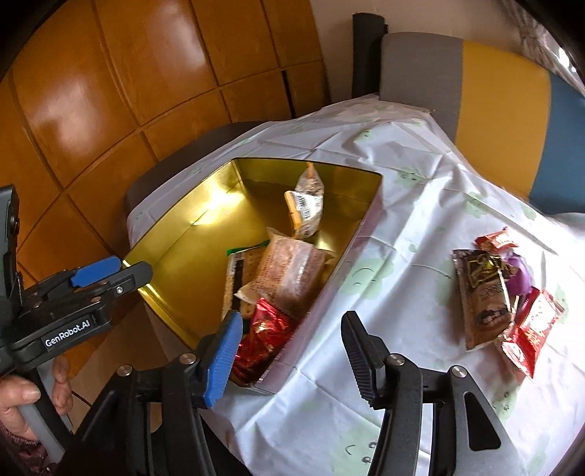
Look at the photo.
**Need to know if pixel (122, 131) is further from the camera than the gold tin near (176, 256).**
yes

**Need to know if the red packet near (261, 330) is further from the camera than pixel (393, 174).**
no

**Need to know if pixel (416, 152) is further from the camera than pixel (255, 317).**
yes

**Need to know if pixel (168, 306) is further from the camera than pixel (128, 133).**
no

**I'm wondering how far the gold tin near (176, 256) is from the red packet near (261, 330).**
about 215 mm

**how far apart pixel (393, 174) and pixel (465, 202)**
about 129 mm

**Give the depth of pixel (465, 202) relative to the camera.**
about 256 mm

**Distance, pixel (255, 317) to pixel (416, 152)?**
about 420 mm

